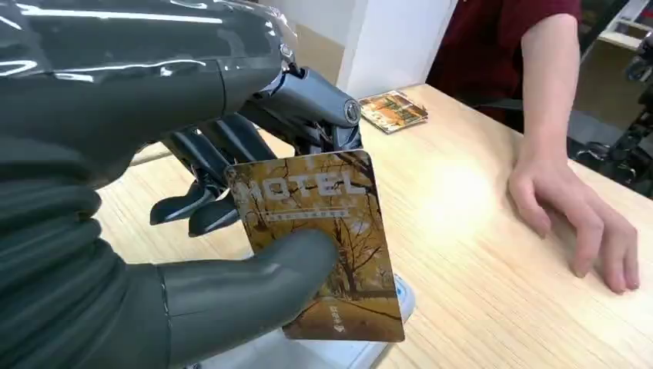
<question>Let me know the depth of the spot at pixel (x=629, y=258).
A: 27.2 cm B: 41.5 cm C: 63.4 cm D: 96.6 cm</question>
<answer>A</answer>
